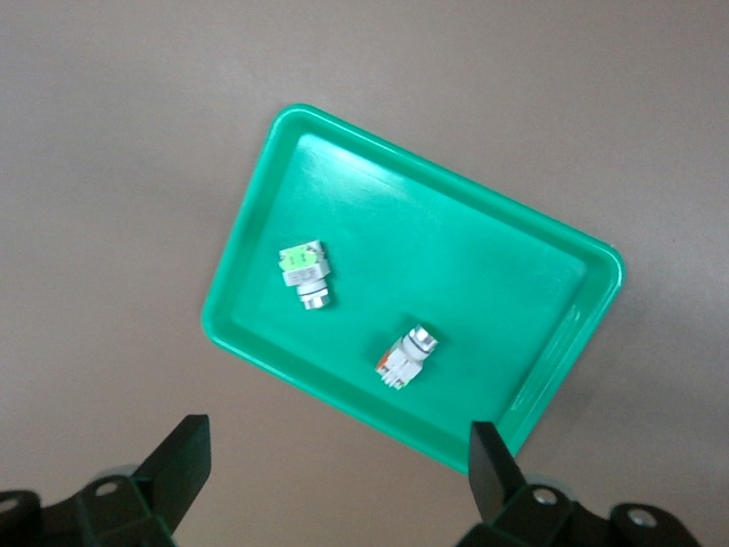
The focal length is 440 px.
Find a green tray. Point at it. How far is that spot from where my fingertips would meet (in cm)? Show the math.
Where the fingertips would meet: pixel (340, 445), depth: about 16.4 cm
Green tray: pixel (513, 287), depth: about 41.2 cm
Ahead = object depth - fingertip depth = 41.2 - 16.4 = 24.8 cm
Right of the fingertips: about 14.6 cm
Down from the fingertips: about -5.4 cm
Straight-line distance = sqrt(ahead^2 + right^2 + down^2) = sqrt(24.8^2 + 14.6^2 + (-5.4)^2) = 29.3 cm
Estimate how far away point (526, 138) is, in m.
0.385
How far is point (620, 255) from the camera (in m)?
0.371
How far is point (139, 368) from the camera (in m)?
0.500
